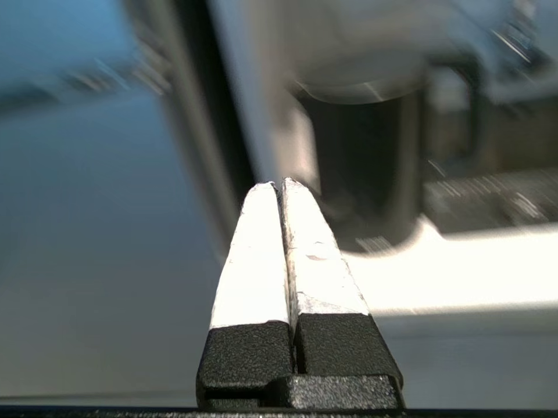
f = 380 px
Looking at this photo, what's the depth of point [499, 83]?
Looks like 0.822m.
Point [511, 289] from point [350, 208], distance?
Roughly 0.198m in a straight line.
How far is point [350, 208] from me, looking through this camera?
Approximately 0.475m.
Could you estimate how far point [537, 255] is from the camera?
It's roughly 0.473m from the lens.
